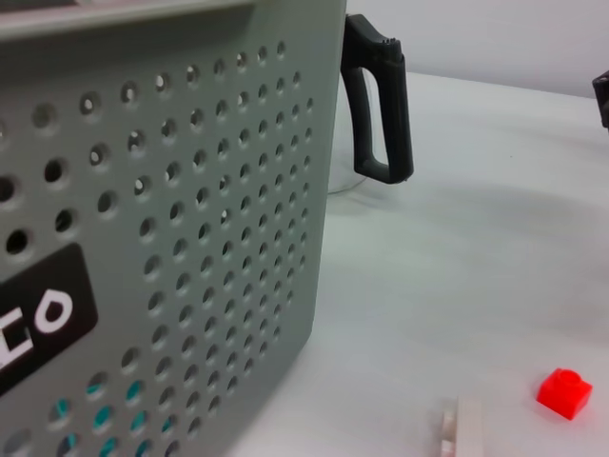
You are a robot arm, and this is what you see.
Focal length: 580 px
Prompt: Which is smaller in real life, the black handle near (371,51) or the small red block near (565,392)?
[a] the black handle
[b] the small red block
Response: b

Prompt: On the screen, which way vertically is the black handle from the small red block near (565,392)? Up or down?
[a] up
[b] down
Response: a

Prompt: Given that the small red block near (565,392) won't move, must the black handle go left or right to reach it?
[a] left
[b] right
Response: b

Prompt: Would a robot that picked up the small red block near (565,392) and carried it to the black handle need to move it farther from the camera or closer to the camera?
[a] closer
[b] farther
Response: b

